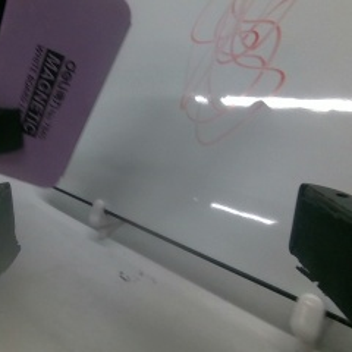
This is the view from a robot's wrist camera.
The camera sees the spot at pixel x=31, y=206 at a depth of 33.8 centimeters.
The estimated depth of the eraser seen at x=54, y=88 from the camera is 14.6 centimeters.
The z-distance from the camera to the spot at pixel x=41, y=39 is 13.4 centimeters.
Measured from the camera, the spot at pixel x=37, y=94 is 14.6 centimeters away.
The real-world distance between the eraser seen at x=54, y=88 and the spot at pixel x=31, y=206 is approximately 23.1 centimeters.
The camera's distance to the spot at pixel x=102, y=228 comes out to 27.8 centimeters.
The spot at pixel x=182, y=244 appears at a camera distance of 22.4 centimeters.
